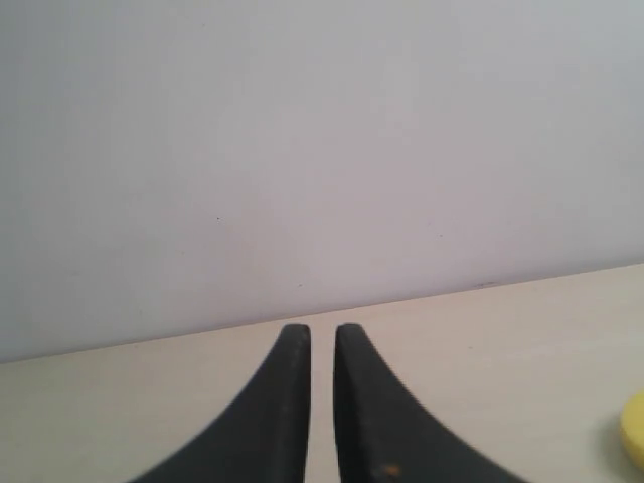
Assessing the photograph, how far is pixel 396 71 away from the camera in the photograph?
2.026 ft

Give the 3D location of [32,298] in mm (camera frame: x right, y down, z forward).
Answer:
(-424, 112, 738)

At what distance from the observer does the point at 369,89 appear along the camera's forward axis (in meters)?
0.625

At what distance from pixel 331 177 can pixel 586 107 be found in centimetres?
33.0

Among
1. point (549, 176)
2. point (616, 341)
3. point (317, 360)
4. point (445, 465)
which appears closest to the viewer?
point (445, 465)

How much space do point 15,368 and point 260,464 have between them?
0.821m

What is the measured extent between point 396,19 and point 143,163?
0.374 meters

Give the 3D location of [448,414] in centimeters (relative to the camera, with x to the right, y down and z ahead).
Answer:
(11.7, 17.6, 45.9)

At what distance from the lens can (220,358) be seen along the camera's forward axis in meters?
0.641

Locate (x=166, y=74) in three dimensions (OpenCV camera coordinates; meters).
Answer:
(-0.194, -0.185, 0.629)

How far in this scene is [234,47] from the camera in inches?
24.22

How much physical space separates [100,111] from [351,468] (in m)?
0.659

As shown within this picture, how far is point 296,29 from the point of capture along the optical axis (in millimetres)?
606

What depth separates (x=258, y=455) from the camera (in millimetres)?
66

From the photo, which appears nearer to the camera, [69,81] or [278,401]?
[278,401]

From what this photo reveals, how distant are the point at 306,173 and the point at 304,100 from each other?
0.096m

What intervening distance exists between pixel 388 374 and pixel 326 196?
0.584m

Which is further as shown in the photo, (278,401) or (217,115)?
(217,115)

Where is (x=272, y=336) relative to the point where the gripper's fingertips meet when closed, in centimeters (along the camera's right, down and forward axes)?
(-6.5, 12.3, 55.1)

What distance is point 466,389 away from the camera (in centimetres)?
48.7

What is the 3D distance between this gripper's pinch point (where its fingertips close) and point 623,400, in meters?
0.423

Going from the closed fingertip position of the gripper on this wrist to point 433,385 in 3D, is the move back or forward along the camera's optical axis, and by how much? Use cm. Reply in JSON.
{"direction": "forward", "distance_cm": 38.3}

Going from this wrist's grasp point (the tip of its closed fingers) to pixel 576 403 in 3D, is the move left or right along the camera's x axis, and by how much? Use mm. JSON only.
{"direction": "right", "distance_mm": 225}

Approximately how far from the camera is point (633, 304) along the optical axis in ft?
1.886

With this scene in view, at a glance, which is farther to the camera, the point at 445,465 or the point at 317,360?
the point at 317,360

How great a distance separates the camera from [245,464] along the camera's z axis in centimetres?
6.4

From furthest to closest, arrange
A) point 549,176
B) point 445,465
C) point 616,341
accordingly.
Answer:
point 549,176
point 616,341
point 445,465
